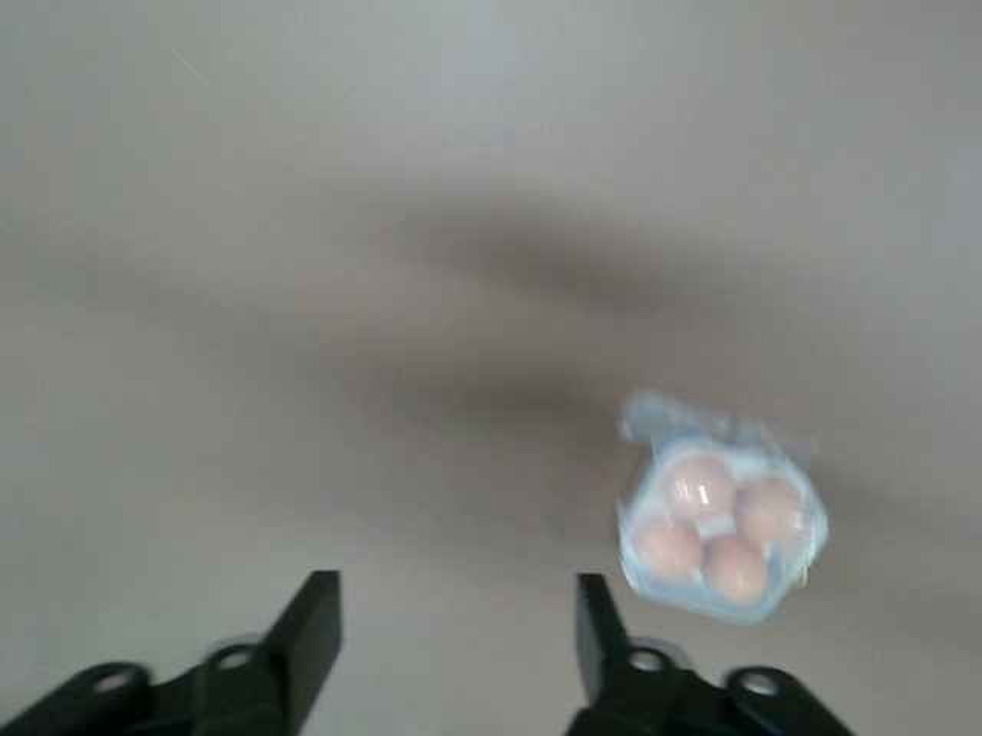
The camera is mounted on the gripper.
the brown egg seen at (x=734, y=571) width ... 0.037 m.
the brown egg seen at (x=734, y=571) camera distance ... 0.362 m.
